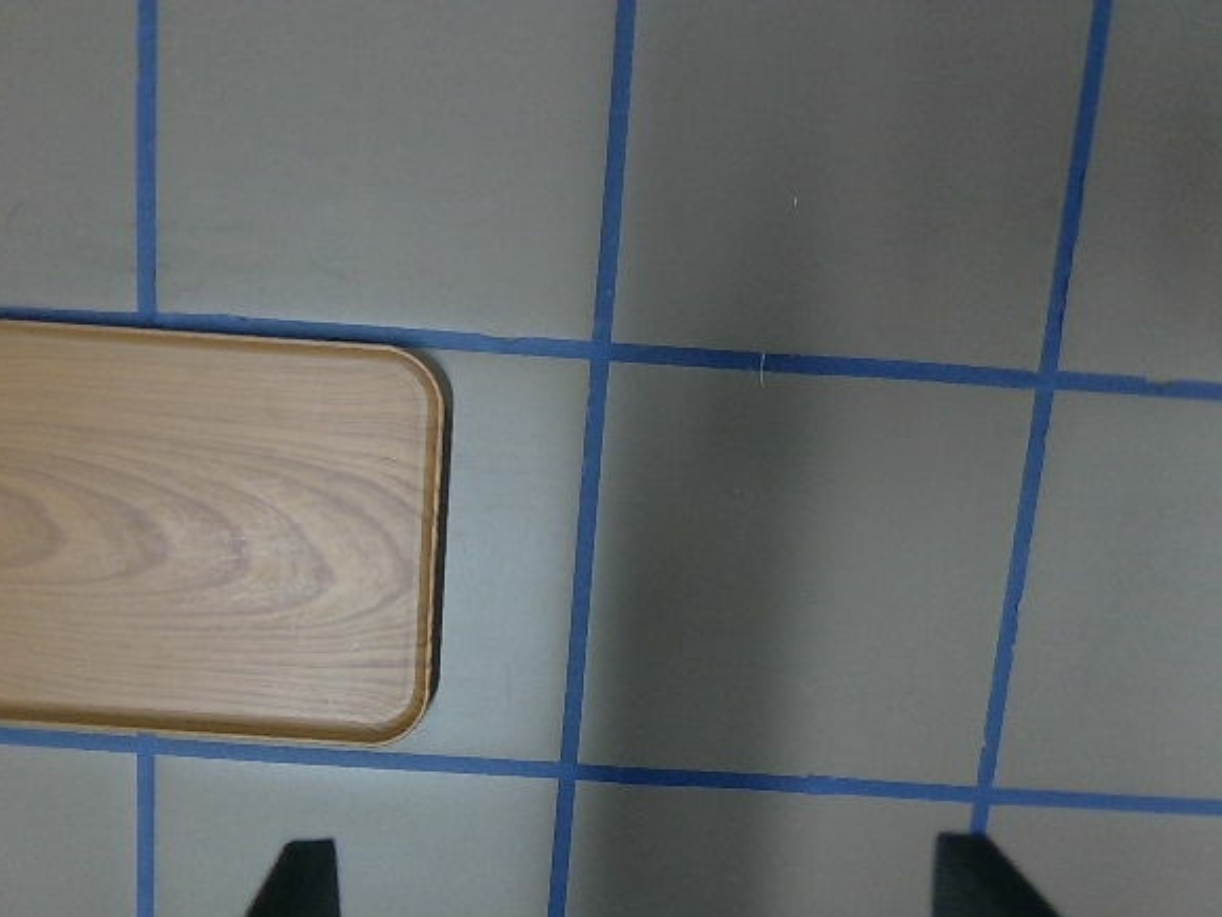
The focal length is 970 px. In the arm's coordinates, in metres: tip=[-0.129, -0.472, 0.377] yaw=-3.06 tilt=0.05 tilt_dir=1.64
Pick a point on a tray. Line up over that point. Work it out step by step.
Tray: pixel (148, 528)
Where the gripper would land: (577, 509)
Error right in the image ≈ -0.235 m
Error up in the image ≈ -0.008 m
Image right, in the arm's axes = (cos(yaw), sin(yaw)) = (cos(-3.06), sin(-3.06)) = (-0.997, -0.082)
Image up, in the arm's axes = (-sin(yaw), cos(yaw)) = (0.082, -0.997)
Move = error right * image right + error up * image up = -0.235 * (-0.997, -0.082) + (-0.008) * (0.082, -0.997) = (0.234, 0.027) m
Target = tip + move = (-0.129, -0.472) + (0.234, 0.027) = (0.105, -0.445) m
Length of the move = sqrt(0.234^2 + 0.027^2) = 0.236 m
Already lined up (within 0.02 m)? 0.236 >= 0.02, so no
